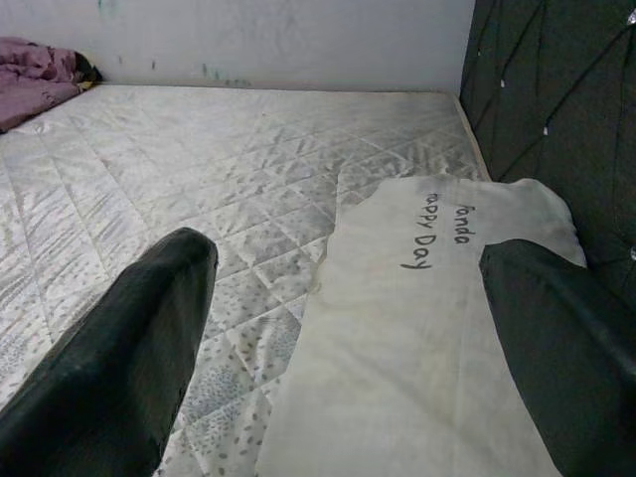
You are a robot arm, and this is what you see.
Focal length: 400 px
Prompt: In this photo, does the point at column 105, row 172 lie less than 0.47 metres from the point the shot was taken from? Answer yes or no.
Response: No

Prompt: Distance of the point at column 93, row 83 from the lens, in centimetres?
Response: I'd estimate 143.8 centimetres.

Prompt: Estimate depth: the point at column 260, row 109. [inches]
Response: Approximately 48.5 inches.

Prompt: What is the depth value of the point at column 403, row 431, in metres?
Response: The point at column 403, row 431 sits about 0.299 metres away.

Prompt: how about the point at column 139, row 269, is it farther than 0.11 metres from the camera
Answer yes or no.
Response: No

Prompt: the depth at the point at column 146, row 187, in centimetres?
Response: Approximately 88.4 centimetres.

